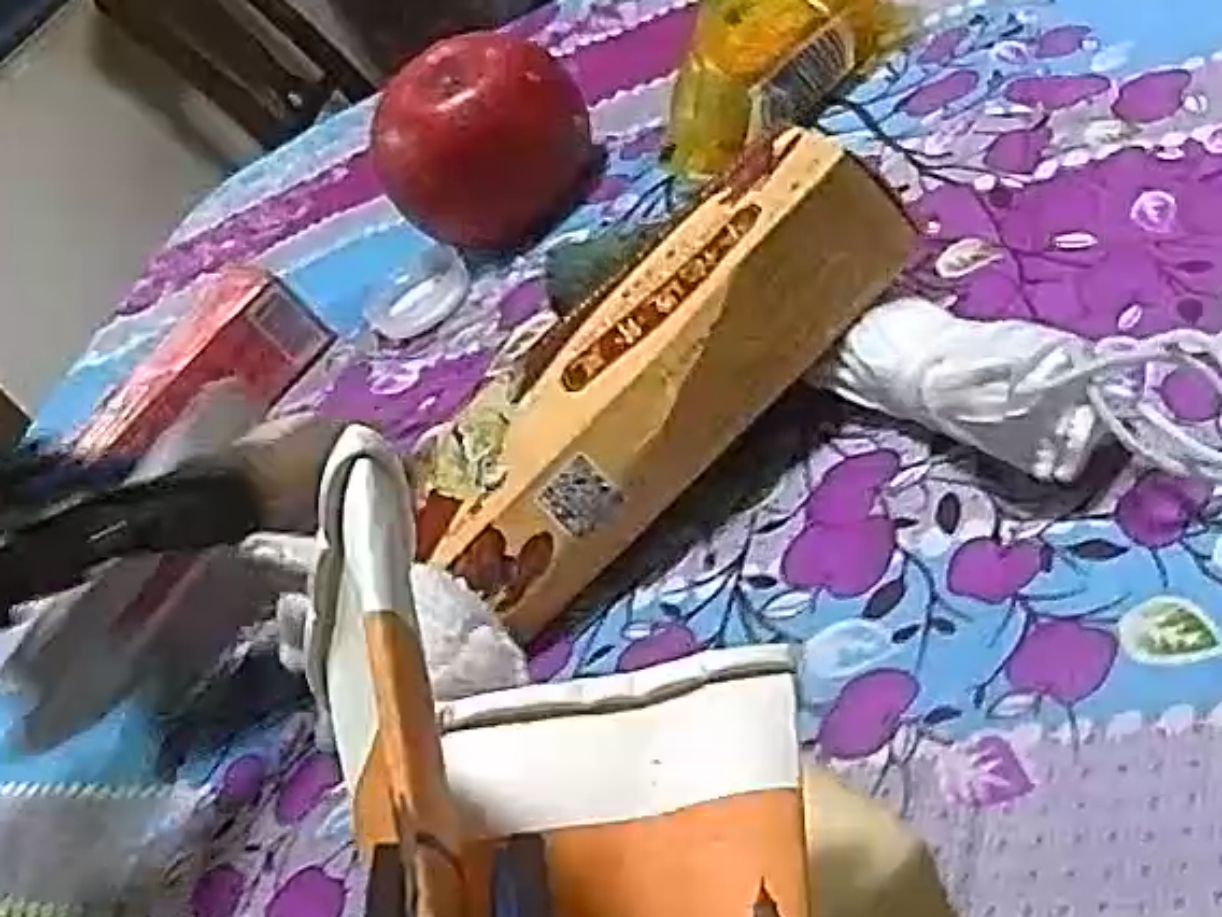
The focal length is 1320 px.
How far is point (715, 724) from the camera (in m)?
0.136
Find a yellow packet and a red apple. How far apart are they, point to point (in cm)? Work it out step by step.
Yellow packet: at (792, 13), depth ≈ 37.2 cm
Red apple: at (480, 140), depth ≈ 42.8 cm
Difference in the image plane ≈ 9.9 cm
Depth difference = 42.8 - 37.2 = 5.6 cm
Distance = √(difference in the image plane² + depth difference²) = √(9.9² + 5.6²) = 11.4 cm
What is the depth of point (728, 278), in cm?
27.1
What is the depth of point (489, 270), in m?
0.450
